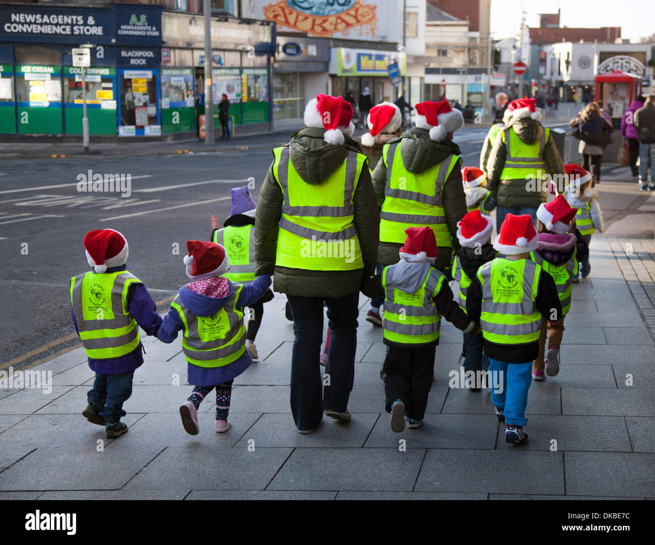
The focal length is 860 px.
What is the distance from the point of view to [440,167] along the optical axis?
5.80m

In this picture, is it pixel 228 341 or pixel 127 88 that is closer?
pixel 228 341

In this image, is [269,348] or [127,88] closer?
[269,348]

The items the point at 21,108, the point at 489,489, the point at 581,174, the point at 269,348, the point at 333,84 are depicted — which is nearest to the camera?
the point at 489,489

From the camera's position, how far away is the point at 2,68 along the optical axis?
29.8 m

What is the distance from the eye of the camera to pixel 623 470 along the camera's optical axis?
4441 millimetres

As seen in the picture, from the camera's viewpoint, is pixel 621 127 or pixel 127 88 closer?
pixel 621 127

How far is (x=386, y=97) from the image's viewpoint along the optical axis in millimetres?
57406

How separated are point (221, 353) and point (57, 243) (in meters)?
7.22

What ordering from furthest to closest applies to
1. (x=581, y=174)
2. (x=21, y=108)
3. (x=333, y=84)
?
(x=333, y=84) > (x=21, y=108) > (x=581, y=174)

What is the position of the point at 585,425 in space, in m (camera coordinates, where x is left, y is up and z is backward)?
(-1.53, -0.91, -5.13)

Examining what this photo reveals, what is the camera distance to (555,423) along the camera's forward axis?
518cm

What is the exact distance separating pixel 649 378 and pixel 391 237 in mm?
2026

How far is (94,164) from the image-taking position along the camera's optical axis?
23859mm

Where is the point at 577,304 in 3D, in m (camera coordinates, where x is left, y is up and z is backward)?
(-2.37, -0.31, -8.21)

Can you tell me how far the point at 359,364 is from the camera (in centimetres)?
649

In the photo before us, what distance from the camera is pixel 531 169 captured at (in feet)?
27.7

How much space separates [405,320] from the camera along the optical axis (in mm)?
5137

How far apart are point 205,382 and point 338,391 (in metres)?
0.80

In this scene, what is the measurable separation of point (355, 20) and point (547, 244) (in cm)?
5293

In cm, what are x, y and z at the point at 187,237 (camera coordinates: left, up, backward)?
(198, 50, -1218)

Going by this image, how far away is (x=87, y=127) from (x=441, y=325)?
21854mm

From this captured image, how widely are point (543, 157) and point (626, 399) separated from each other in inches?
137
